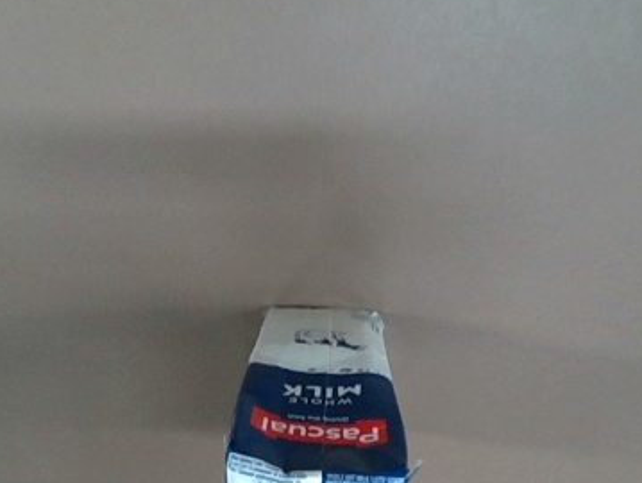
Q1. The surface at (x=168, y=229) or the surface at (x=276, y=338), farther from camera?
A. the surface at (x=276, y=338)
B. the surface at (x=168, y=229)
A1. B

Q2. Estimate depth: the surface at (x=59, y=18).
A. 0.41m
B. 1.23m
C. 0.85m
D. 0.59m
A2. A

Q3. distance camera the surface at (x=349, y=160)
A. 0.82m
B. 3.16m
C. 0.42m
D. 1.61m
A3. C

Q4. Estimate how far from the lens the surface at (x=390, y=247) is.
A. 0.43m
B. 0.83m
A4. A

